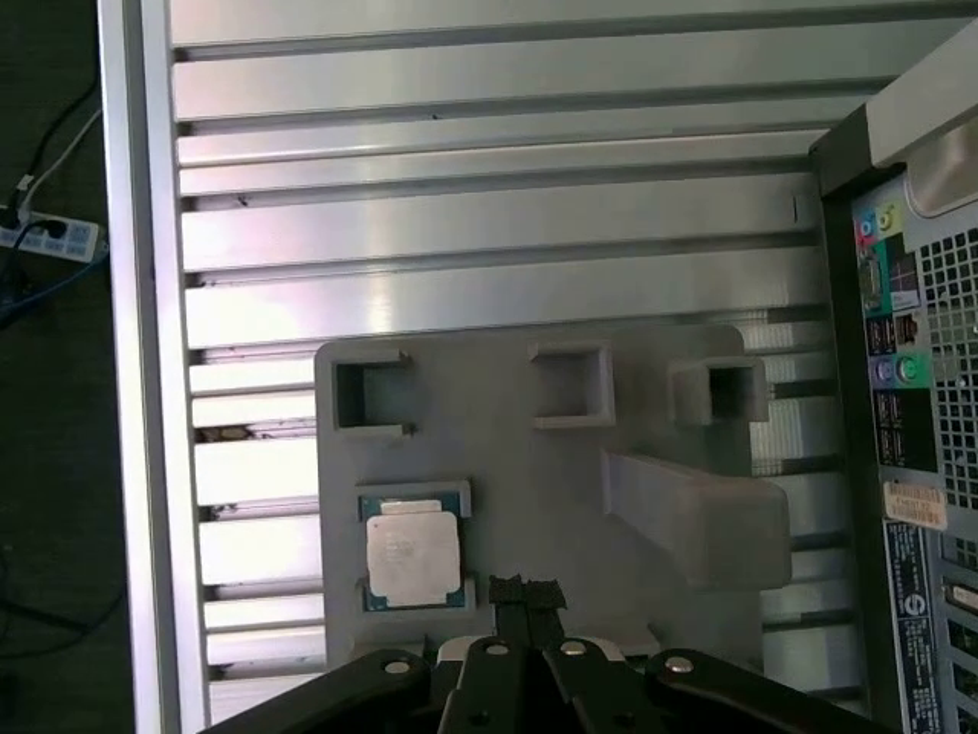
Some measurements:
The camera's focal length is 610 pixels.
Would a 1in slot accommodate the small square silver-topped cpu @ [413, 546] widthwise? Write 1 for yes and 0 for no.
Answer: 0
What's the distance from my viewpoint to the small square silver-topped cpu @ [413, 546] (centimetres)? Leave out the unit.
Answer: 28.5
